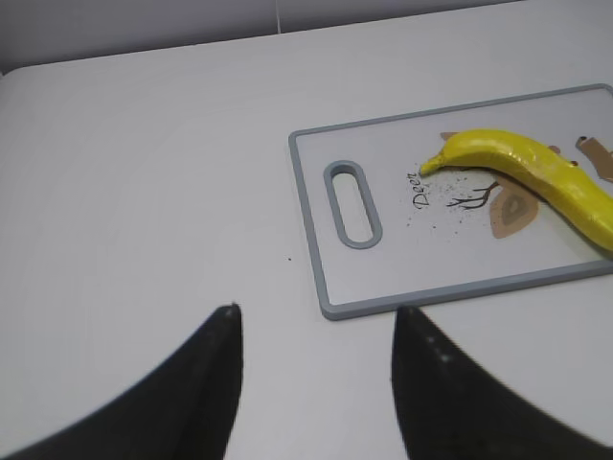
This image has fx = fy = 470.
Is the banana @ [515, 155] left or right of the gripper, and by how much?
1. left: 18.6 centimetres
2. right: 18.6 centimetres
2.
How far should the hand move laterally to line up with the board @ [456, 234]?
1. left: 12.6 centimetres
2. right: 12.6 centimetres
2.
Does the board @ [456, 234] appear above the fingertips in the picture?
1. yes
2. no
1.
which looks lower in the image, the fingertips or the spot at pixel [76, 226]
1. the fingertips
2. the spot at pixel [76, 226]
1.
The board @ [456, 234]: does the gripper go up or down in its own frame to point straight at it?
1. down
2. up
1.
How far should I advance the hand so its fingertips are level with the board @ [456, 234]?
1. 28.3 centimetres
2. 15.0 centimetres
1.
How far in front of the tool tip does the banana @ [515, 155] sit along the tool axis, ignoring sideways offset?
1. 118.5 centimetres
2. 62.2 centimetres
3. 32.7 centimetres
3.
